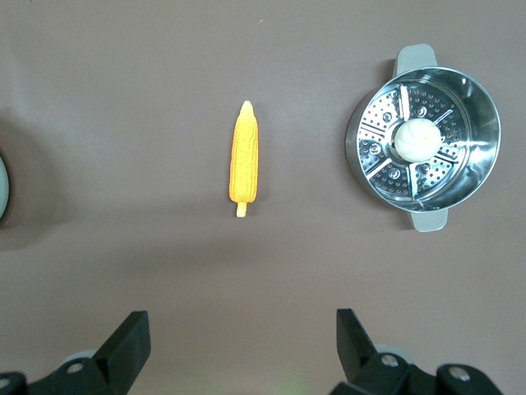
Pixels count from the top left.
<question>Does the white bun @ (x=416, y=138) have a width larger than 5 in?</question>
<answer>no</answer>
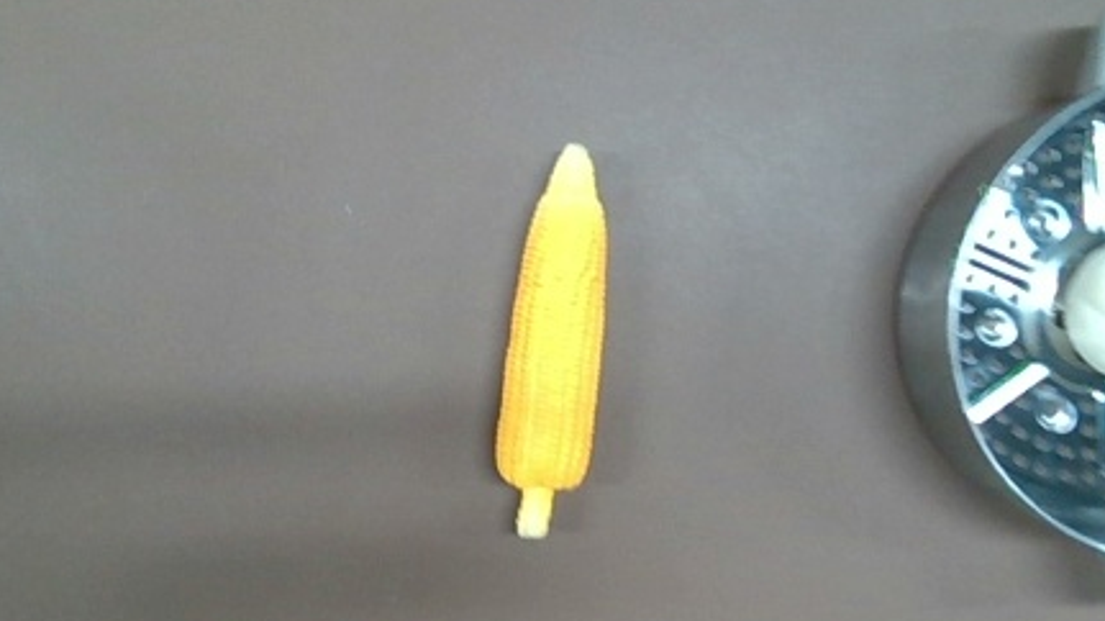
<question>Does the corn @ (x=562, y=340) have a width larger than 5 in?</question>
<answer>no</answer>
